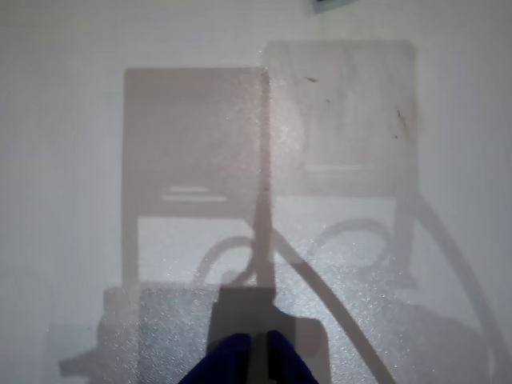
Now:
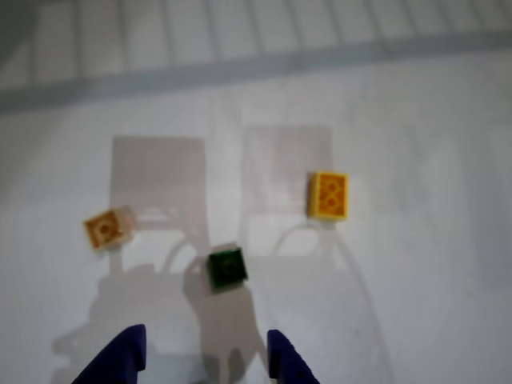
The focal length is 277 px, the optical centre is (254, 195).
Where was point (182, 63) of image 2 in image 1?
out of view
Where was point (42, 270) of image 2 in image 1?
[29, 20]
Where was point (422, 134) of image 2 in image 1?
out of view
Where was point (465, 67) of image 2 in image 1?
out of view
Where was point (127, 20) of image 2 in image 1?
out of view
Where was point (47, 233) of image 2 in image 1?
out of view
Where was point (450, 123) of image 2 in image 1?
out of view
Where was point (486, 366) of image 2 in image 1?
out of view
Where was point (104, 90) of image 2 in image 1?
out of view
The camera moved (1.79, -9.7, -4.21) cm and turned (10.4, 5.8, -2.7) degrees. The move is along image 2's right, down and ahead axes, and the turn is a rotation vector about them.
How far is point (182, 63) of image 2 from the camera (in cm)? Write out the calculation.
Match in image 1: out of view, so can't triangulate
Depth by eye ≈ 18.4 cm
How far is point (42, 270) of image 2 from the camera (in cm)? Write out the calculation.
Match in image 1: (29, 20)
Lens distortion: too large to triangulate
Depth by eye ≈ 15.3 cm
